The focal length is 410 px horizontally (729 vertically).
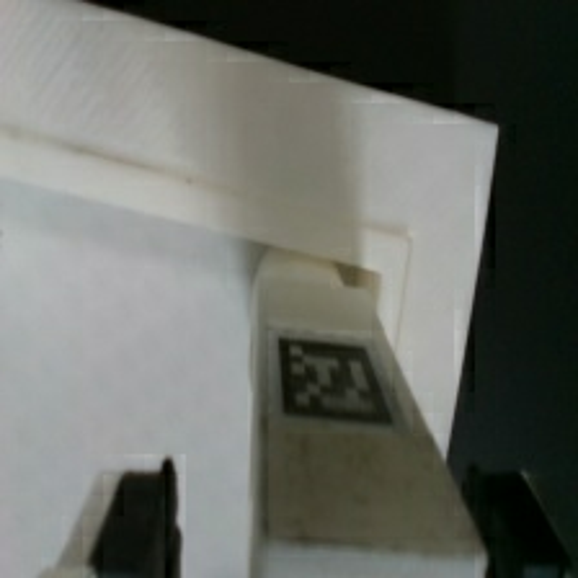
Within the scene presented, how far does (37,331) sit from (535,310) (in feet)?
0.575

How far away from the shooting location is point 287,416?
2.72 inches

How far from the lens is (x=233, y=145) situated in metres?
0.105

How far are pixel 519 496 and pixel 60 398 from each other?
0.138 meters

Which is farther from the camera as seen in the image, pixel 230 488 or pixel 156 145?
pixel 230 488

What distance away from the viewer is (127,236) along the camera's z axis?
0.133 meters

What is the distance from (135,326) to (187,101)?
0.056 m

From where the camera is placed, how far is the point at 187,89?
0.102 metres

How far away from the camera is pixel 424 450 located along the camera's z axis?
2.66 inches

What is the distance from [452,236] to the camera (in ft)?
0.371

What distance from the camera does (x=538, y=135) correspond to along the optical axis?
0.458 feet

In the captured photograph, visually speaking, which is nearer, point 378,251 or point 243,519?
point 378,251

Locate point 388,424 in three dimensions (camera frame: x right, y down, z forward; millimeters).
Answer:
(17, 14, 71)

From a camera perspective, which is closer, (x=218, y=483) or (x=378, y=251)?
(x=378, y=251)

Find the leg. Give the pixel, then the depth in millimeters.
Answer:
[349,414], 72 millimeters

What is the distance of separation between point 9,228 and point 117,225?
0.034m

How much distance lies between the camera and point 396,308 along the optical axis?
0.378 feet

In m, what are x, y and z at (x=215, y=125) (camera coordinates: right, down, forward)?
(-0.020, -0.023, 0.104)
